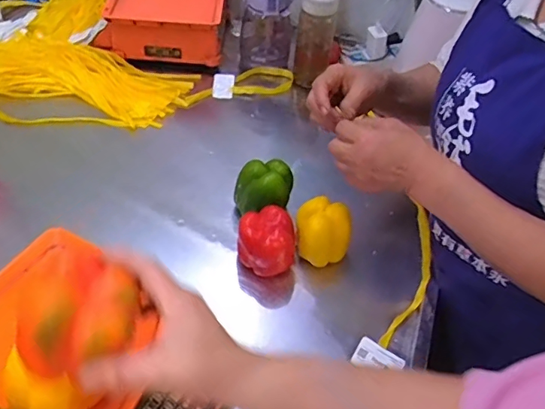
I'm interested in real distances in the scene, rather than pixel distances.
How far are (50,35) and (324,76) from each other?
2.621ft

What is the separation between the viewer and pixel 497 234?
1.720 feet

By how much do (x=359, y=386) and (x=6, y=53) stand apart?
1054mm

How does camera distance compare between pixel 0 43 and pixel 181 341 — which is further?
pixel 0 43

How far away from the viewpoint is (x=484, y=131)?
576 mm

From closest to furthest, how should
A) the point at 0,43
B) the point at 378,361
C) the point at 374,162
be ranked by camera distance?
the point at 374,162 → the point at 378,361 → the point at 0,43

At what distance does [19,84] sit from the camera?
1015mm

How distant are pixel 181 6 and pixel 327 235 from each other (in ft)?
3.00

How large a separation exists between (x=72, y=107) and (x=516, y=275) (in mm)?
854

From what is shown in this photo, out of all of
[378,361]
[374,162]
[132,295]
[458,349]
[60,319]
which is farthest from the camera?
[458,349]

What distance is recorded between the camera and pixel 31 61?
1.05m

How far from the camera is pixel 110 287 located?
364 millimetres

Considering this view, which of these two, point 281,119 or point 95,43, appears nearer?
point 95,43

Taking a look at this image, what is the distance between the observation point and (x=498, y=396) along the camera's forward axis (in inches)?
14.16

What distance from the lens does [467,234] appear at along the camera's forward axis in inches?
21.58

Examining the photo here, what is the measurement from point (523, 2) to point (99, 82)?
79.1 centimetres

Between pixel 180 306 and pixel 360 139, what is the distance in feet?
0.97

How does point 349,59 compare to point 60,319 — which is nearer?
point 60,319

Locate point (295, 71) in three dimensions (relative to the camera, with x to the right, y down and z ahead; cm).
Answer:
(5.3, -30.5, 112.8)

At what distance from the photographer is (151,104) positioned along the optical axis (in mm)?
1000

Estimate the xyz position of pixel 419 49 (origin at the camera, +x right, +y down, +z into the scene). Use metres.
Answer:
(0.351, -0.370, 1.178)

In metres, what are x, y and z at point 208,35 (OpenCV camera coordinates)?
(-0.138, -0.364, 1.053)

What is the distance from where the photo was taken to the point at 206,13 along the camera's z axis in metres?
1.32
